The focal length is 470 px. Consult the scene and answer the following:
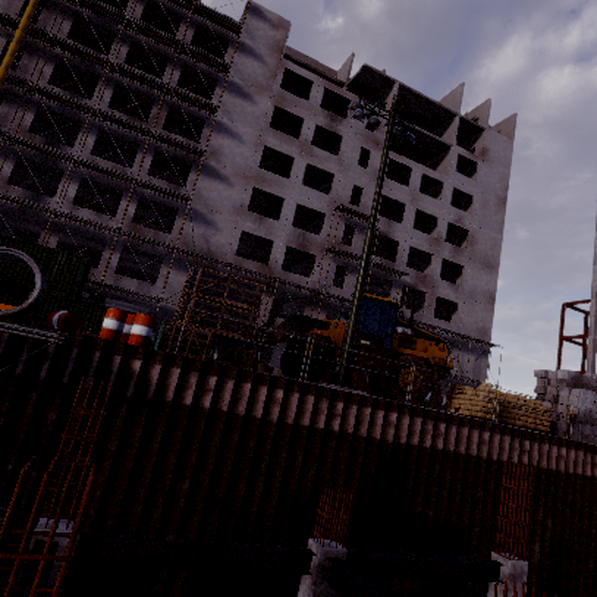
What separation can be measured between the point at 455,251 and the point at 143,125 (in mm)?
30749

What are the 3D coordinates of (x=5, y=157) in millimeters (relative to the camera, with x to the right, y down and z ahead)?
(-19647, -9590, 33708)

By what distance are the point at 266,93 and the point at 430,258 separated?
2222 centimetres

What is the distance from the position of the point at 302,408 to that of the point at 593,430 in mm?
13718

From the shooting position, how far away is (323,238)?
41.7 metres

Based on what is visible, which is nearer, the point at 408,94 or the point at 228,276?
the point at 228,276

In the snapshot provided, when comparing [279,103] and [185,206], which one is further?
[279,103]

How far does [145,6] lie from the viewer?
40.2 meters

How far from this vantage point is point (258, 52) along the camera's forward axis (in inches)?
1637

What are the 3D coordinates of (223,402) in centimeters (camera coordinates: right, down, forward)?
(-202, 288, 1342)

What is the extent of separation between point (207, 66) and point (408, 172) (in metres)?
21.7

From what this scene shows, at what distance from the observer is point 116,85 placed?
38.3 meters

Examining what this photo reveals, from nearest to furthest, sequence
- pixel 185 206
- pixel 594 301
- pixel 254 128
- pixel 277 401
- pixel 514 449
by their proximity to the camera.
pixel 277 401, pixel 514 449, pixel 185 206, pixel 254 128, pixel 594 301

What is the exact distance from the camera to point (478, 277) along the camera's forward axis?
47.5 meters

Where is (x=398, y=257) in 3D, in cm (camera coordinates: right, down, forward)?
(970, -397, 4421)

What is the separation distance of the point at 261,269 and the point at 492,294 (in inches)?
985

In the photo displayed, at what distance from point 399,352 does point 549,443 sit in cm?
675

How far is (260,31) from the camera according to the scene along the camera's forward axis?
137 ft

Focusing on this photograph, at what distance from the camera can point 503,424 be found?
56.1 ft

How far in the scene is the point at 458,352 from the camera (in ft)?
149

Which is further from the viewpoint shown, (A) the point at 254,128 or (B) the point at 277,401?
(A) the point at 254,128

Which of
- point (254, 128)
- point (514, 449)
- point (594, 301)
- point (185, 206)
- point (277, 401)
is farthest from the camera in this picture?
point (594, 301)

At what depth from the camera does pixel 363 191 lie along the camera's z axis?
4386 centimetres
